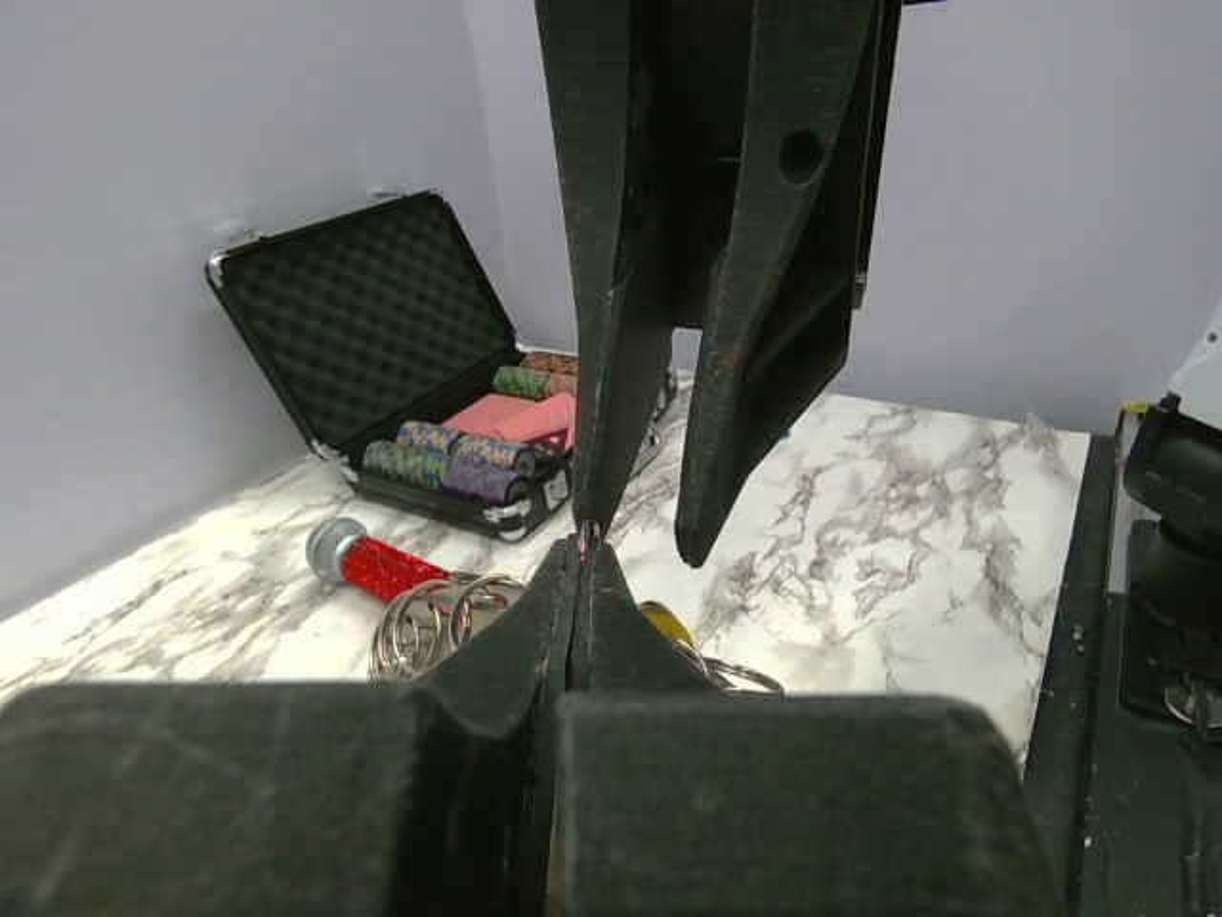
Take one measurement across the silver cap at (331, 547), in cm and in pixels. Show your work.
Physical span ≈ 4.8 cm
Opposite edges: (318, 574), (346, 518)
Apparent span = √((346 − 318)² + (574 − 518)²) = 63 px
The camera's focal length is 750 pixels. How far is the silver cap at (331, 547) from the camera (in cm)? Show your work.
Depth = focal length × physical span ÷ apparent span = 750 × 4.8 ÷ 63 = 57.1 cm
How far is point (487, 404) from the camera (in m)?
0.81
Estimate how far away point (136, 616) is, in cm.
58.7
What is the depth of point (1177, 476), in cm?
41.3
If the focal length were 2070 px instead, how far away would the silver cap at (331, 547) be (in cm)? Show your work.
Depth = focal length × physical span ÷ apparent span = 2070 × 4.8 ÷ 63 = 157.7 cm
